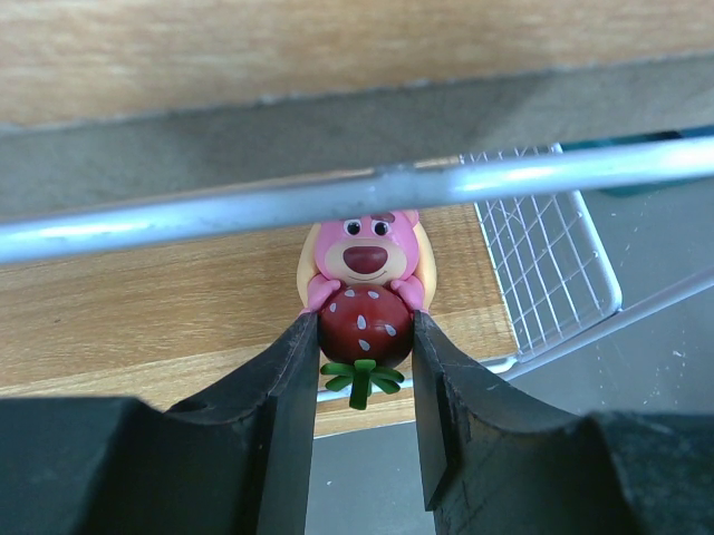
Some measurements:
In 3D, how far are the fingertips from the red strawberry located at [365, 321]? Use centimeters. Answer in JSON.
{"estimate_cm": 1.3}
